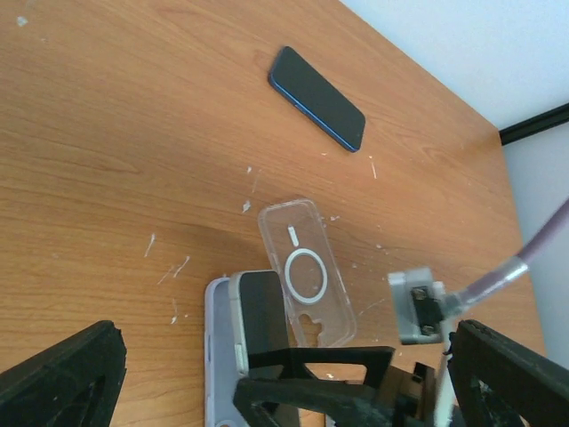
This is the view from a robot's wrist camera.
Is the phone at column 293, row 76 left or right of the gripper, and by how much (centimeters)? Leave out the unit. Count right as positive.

+0.9

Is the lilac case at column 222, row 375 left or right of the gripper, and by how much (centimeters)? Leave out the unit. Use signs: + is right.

-4.9

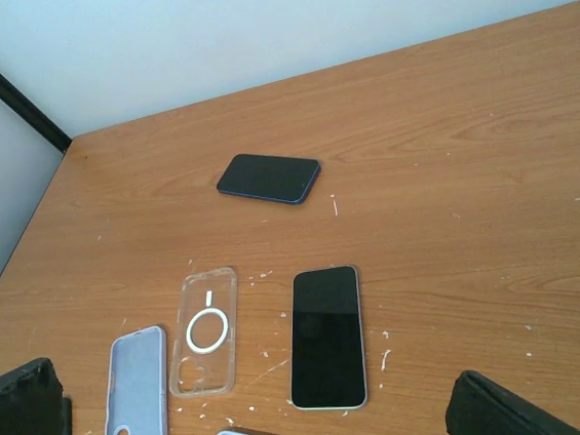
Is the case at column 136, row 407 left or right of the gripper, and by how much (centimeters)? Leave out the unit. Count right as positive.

-13.6

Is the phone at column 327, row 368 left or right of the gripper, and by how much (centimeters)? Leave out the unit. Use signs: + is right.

+6.8

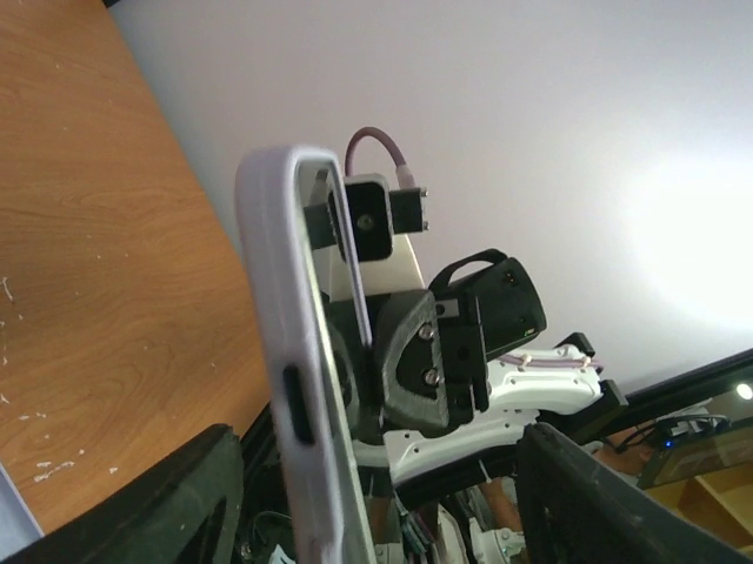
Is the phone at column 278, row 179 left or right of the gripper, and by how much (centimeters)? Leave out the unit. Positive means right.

-2.0

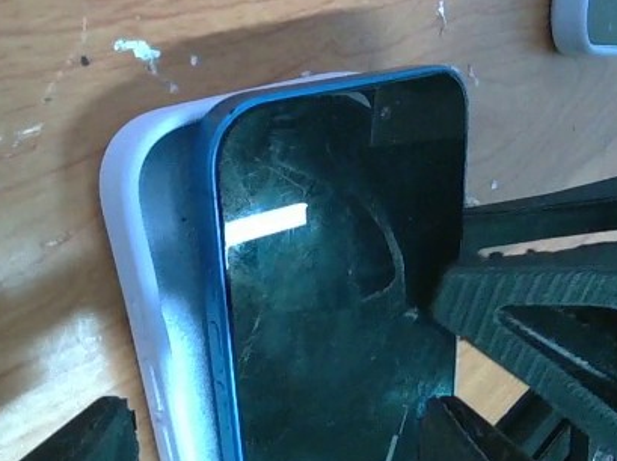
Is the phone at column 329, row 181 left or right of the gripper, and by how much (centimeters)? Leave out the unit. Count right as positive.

+1.0

